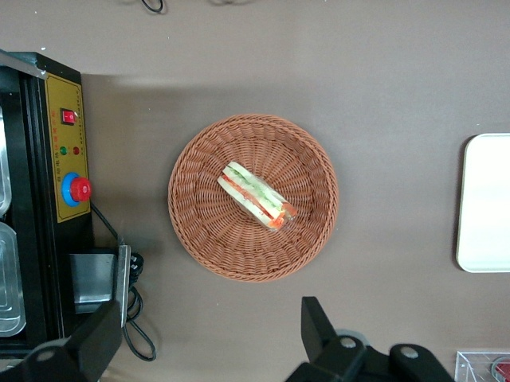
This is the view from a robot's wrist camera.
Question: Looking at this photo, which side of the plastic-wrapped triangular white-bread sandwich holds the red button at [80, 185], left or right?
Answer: Left

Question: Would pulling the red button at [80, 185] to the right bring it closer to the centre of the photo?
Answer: Yes

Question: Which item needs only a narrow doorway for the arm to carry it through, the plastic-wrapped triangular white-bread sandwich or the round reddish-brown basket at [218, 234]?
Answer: The plastic-wrapped triangular white-bread sandwich

